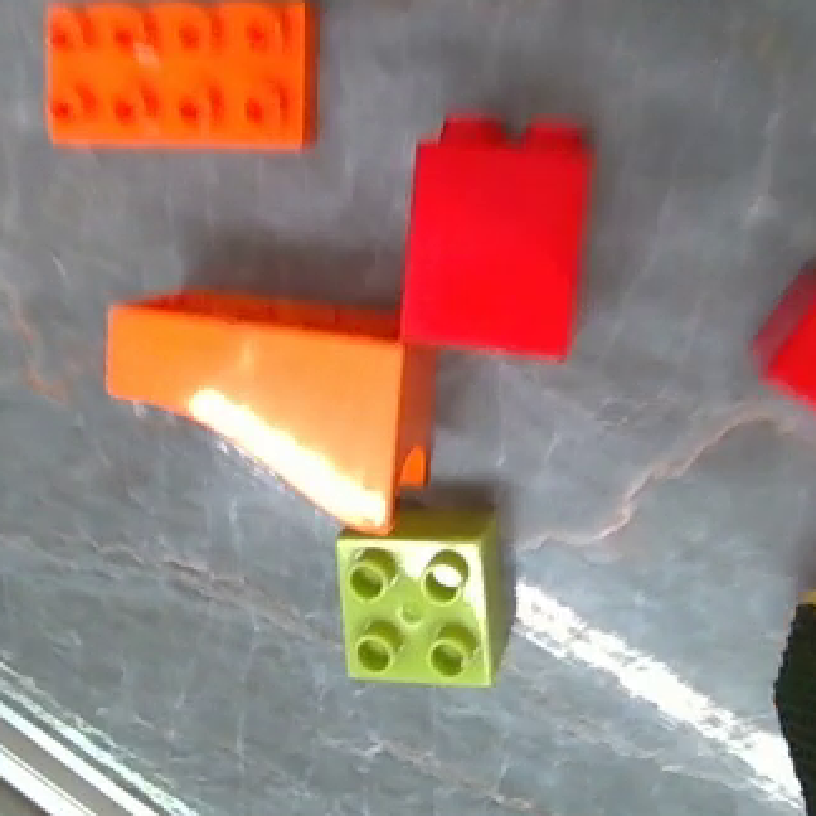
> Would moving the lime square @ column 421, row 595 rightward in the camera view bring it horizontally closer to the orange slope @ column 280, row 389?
No
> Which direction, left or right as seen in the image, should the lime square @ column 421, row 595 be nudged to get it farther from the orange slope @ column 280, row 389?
Right
